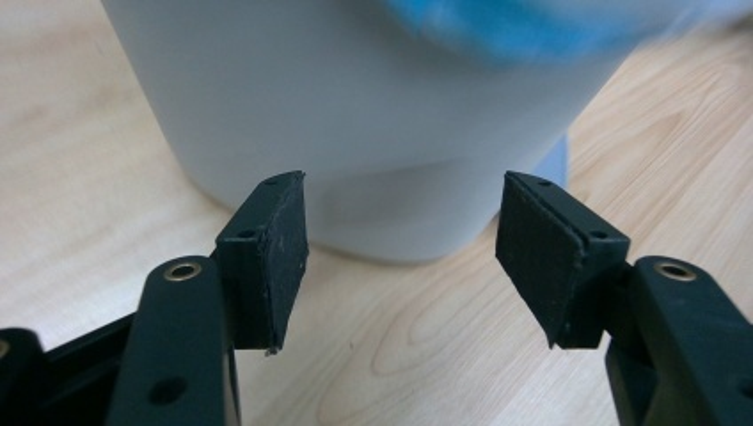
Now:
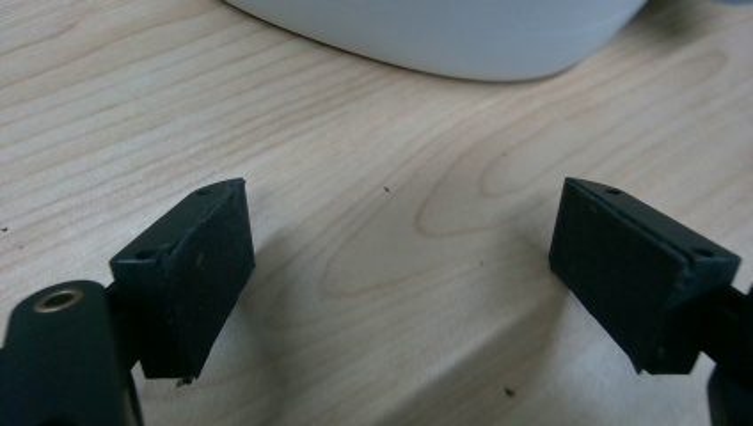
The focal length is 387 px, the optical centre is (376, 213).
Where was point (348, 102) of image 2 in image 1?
[320, 281]
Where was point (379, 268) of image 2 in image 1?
[351, 402]
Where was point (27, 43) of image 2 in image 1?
[74, 246]
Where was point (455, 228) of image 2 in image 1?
[395, 368]
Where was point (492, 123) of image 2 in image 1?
[413, 291]
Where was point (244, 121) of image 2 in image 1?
hidden
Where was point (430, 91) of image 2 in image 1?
[373, 270]
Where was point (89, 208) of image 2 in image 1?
hidden
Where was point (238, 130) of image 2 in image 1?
hidden
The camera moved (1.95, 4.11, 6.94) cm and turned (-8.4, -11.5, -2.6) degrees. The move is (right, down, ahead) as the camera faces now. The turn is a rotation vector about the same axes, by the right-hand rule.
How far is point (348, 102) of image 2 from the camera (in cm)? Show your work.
Same point in image 1: (320, 281)
Lens distortion: small
With the camera's turn undone = (320, 281) rotated by (8.4, 11.5, 2.6) degrees = (397, 222)
Parallax in y = 222 - 102 = 120 px
Pixels from centre = 222 - 213 = 9 px
Depth = (focal length × move down - pixels from centre × move ahead) / parallax = (387 × 4.11 - 9 × 6.94) / 120 = (1590.57 - 62.46) / 120 = 1528.11 / 120 = 12.7 cm
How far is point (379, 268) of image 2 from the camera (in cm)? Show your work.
Same point in image 1: (351, 402)
Lens distortion: small
With the camera's turn undone = (351, 402) rotated by (8.4, 11.5, 2.6) degrees = (421, 337)
Parallax in y = 337 - 268 = 69 px
Pixels from centre = 337 - 213 = 124 px
Depth = (focal length × move down - pixels from centre × move ahead) / parallax = (387 × 4.11 - 124 × 6.94) / 69 = (1590.57 - 860.56) / 69 = 730.01 / 69 = 10.6 cm
